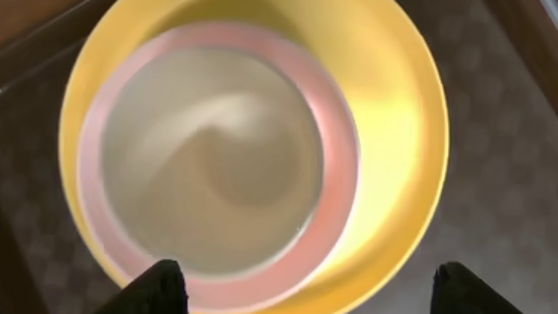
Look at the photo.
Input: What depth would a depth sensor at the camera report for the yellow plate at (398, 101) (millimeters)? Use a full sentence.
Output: The yellow plate at (398, 101) sits 234 millimeters from the camera.
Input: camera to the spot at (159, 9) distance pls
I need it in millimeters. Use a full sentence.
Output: From the viewpoint of this photo, the spot at (159, 9) is 252 millimeters away.
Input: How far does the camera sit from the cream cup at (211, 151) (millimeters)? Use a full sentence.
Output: From where the picture was taken, the cream cup at (211, 151) is about 171 millimeters away.
